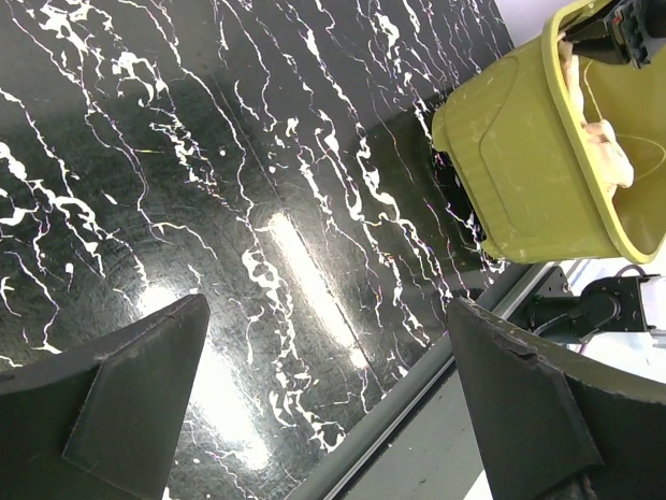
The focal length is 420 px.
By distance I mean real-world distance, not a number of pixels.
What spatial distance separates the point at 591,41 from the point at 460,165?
22.6cm

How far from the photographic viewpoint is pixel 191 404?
12.99 inches

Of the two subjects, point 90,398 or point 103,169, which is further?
point 103,169

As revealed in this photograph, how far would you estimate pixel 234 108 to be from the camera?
0.388 metres

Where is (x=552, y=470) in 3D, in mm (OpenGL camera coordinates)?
(43, -43, -80)

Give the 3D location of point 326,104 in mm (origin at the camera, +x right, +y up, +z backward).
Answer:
(-7, 154, -445)

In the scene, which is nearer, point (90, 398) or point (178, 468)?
point (90, 398)

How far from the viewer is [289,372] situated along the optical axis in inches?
14.96

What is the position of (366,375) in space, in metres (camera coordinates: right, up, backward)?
(0.035, -0.128, -0.425)

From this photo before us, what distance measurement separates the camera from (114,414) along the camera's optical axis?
3.43 inches

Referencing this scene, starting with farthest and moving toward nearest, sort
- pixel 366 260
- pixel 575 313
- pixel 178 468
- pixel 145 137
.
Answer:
pixel 575 313 > pixel 366 260 > pixel 145 137 > pixel 178 468

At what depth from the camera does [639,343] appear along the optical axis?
29.49 inches

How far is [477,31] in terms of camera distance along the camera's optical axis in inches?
24.26

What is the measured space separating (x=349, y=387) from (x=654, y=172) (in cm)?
57.8

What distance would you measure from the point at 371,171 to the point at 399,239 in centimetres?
8.2

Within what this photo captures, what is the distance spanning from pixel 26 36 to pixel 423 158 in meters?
0.399

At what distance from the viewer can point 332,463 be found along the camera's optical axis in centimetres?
39.2

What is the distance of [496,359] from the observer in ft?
0.353

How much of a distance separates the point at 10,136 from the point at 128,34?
0.412ft

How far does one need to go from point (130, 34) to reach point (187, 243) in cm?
18.0

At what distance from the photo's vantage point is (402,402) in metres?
0.449

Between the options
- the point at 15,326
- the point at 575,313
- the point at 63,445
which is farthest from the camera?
the point at 575,313
